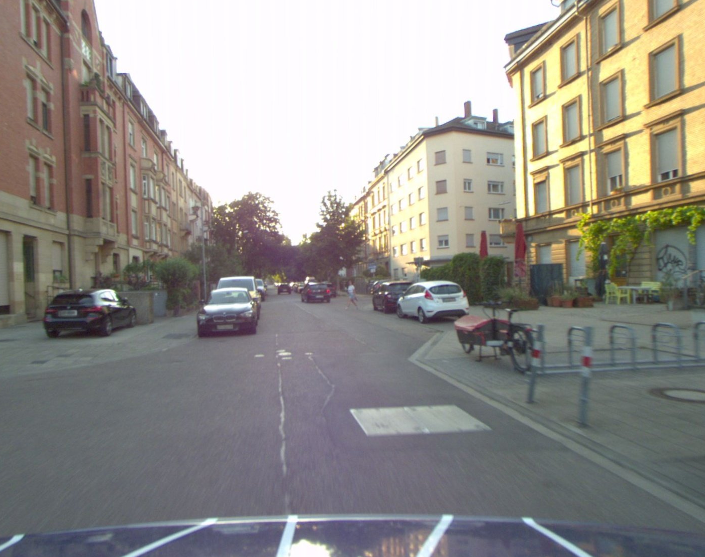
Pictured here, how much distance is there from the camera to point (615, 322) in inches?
581

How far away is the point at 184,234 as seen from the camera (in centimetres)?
5189

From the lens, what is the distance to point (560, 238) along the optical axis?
28.3 meters

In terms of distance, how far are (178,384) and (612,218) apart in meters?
23.3

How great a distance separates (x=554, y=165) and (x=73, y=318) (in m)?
26.6

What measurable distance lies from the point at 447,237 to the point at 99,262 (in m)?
33.4

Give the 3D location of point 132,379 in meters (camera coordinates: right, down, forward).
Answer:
(-4.00, 1.82, 7.78)

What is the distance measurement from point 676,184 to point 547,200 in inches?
351

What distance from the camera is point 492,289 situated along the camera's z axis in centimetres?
2111

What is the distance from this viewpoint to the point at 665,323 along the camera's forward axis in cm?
1370

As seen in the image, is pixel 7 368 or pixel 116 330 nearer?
pixel 7 368

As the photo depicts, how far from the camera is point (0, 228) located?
15867 millimetres

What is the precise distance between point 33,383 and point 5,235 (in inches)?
473

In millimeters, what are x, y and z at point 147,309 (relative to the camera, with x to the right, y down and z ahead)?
(-8047, 1201, 16912)

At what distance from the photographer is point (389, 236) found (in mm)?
64461

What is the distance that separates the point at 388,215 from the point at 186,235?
27139mm

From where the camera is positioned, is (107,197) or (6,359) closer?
(6,359)

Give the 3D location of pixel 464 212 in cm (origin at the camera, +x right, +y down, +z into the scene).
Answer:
(1073, -657, 4788)

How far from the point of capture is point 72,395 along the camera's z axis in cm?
671

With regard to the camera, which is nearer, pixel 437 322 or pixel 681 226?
pixel 437 322

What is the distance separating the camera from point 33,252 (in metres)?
18.6

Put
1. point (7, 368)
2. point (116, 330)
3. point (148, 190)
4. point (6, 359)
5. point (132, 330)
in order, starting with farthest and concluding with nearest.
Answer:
point (148, 190)
point (132, 330)
point (116, 330)
point (6, 359)
point (7, 368)

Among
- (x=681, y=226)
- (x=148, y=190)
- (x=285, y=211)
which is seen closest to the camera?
(x=681, y=226)
